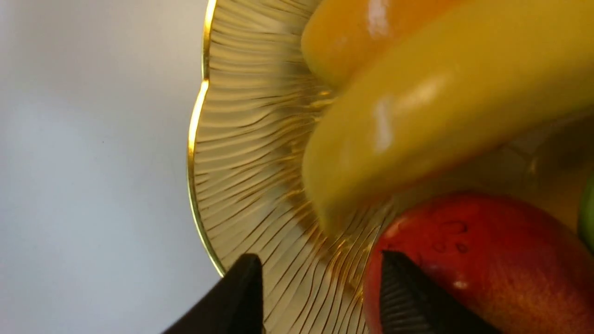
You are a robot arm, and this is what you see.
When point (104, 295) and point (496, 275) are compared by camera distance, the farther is point (104, 295).
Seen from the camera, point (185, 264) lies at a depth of 8.7 inches.
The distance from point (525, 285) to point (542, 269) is 0.3 inches.
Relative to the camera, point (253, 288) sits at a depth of 4.0 inches.
